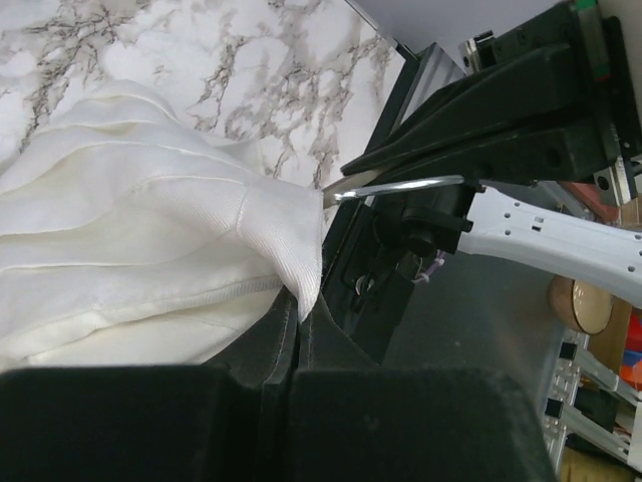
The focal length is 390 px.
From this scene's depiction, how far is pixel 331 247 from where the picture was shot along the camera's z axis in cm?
50.5

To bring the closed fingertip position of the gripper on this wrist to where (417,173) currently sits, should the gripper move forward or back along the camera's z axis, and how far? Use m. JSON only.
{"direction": "forward", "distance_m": 0.048}

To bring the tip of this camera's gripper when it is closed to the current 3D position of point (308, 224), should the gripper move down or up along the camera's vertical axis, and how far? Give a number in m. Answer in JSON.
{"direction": "up", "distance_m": 0.026}

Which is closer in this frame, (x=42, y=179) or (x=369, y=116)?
(x=42, y=179)

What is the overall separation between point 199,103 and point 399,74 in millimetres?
310

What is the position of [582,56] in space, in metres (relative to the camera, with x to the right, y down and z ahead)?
(0.089, -0.065, 0.133)

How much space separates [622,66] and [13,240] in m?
0.304

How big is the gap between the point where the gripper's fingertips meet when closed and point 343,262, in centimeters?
36.1

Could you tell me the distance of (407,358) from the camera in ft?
1.815

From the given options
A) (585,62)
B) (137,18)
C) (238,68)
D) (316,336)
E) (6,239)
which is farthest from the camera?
(238,68)

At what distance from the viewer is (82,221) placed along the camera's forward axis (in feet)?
0.735

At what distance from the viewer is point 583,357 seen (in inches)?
28.84

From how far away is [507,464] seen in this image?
0.029 meters

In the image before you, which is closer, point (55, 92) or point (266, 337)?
point (266, 337)

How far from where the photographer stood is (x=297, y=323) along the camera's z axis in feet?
0.341

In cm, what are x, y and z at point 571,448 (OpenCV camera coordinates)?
(52.6, 43.0, 82.4)

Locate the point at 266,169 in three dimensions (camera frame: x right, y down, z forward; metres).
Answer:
(-0.068, -0.090, 0.465)

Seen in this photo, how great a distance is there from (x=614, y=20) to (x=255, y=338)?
0.152 metres

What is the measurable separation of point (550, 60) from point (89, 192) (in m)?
0.233

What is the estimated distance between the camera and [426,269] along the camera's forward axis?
1.899ft

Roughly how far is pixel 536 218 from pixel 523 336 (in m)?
0.373

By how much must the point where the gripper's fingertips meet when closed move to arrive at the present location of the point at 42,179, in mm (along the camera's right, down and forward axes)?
(-164, -59, 87)

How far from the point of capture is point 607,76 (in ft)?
0.447

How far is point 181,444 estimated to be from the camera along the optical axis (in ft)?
0.111

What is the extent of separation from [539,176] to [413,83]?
495 mm

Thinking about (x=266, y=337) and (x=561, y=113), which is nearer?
(x=266, y=337)

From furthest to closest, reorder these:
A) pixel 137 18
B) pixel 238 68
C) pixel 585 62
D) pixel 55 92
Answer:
pixel 238 68 → pixel 137 18 → pixel 55 92 → pixel 585 62
